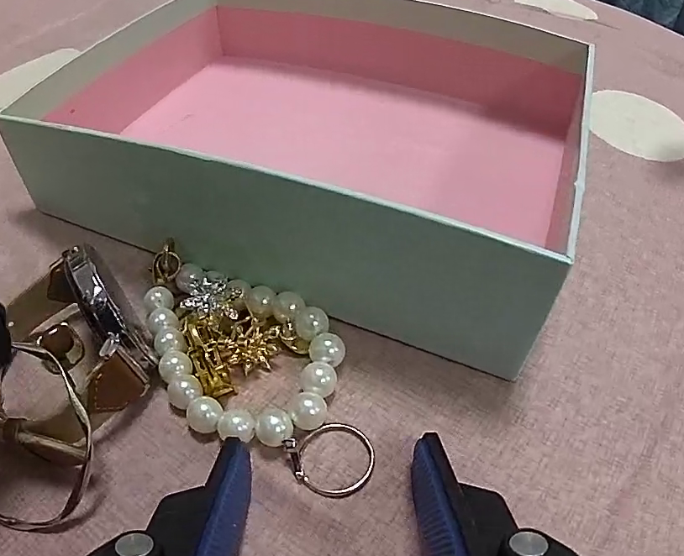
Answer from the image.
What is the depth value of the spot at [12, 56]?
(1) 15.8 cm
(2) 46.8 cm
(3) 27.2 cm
3
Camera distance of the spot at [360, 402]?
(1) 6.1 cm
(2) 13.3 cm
2
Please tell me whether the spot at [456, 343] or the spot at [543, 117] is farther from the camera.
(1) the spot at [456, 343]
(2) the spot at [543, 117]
2
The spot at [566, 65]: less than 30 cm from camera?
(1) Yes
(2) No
1
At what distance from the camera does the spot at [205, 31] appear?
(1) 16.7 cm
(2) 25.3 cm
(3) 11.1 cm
2
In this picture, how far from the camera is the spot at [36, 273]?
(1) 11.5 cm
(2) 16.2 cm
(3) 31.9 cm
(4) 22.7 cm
2
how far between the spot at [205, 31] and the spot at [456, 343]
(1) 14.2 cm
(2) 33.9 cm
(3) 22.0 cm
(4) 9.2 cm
3
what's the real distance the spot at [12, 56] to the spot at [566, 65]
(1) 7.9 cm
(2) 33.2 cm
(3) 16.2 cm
2
